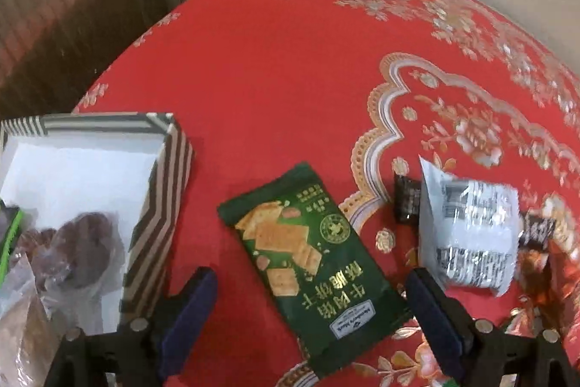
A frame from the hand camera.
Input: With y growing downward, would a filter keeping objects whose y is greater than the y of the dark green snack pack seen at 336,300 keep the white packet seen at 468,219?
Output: no
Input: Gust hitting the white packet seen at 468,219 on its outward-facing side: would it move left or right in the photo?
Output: left
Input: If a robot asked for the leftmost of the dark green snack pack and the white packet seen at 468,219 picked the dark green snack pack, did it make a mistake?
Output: no
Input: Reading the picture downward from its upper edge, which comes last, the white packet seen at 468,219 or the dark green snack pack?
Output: the dark green snack pack
